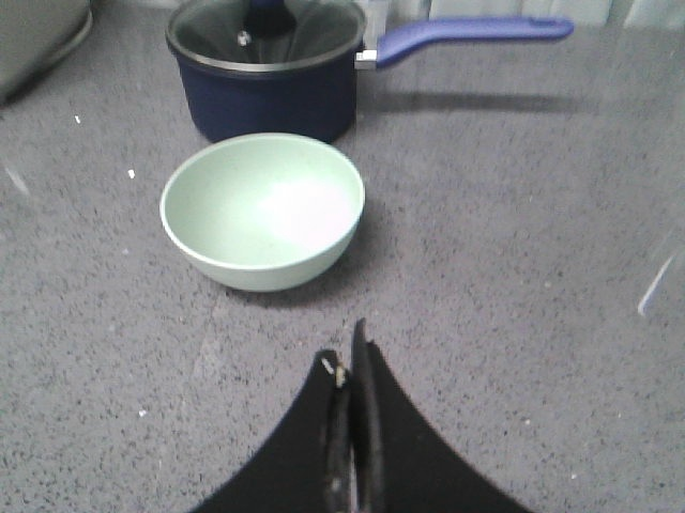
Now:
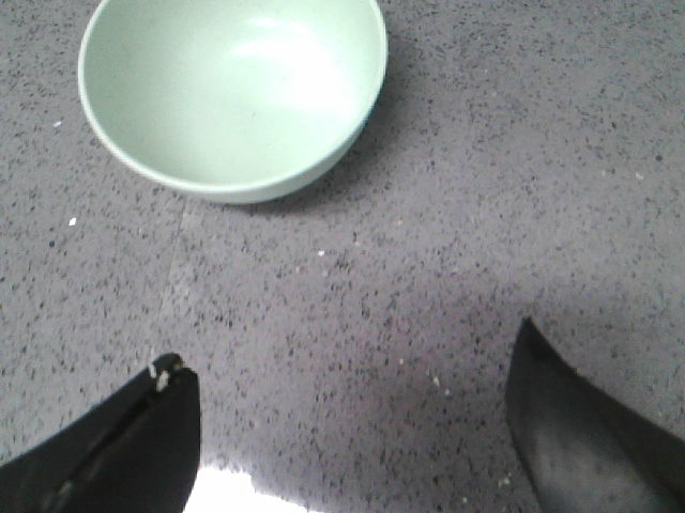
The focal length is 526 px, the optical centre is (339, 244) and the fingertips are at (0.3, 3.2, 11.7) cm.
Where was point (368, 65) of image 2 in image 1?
[352, 197]
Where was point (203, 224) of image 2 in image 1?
[230, 314]
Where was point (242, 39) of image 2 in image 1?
[264, 198]
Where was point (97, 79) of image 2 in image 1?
[171, 211]
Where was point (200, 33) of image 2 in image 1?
[237, 194]
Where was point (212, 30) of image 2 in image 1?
[245, 192]
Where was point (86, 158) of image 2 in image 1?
[144, 273]
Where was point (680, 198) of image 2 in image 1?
[578, 298]
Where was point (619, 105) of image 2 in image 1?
[528, 242]
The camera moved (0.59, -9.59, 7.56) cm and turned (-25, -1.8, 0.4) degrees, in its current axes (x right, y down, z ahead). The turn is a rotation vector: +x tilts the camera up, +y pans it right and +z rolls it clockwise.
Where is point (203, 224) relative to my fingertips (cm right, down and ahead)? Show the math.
Same point in image 1: (230, 314)
Lens distortion: small
Without the rotation = (230, 314) rotated by (25, 1.8, -0.4) degrees = (243, 80)
Disparity in y = 80 - 224 = -144 px
Pixels from centre = 80 - 244 = -164 px
Depth = (focal length × move down - pixels from centre × move ahead) / disparity = (526 × (-9.59) - (-164) × 7.56) / (-144) = (-5044.34 - (-1239.84)) / (-144) = -3804.5 / (-144) = 26.4 cm
Right of the camera = (x - centre x) × depth / focal length = (203 - 339) × 26.4 / 526 = -6.8 cm
Down from the camera = (y - centre y) × depth / focal length = (224 - 244) × 26.4 / 526 = -1.0 cm
Offset = (right, down, depth) - fingertips = (-6.8, -1.0, 26.4) - (0.3, 3.2, 11.7) = (-7.1, -4.2, 14.7) cm
Between the fingers? no
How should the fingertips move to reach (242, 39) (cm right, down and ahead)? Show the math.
Same point in image 1: (264, 198)
Lens distortion: small
Without the rotation = (264, 198) rotated by (25, 1.8, -0.4) degrees = (270, -58)
Disparity in y = -58 - 39 = -97 px
Pixels from centre = -58 - 244 = -302 px
Depth = (focal length × move down - pixels from centre × move ahead) / disparity = (526 × (-9.59) - (-302) × 7.56) / (-97) = (-5044.34 - (-2283.12)) / (-97) = -2761.22 / (-97) = 28.5 cm
Right of the camera = (x - centre x) × depth / focal length = (242 - 339) × 28.5 / 526 = -5.3 cm
Down from the camera = (y - centre y) × depth / focal length = (39 - 244) × 28.5 / 526 = -11.1 cm
Offset = (right, down, depth) - fingertips = (-5.3, -11.1, 28.5) - (0.3, 3.2, 11.7) = (-5.6, -14.3, 16.8) cm
Between the fingers? no
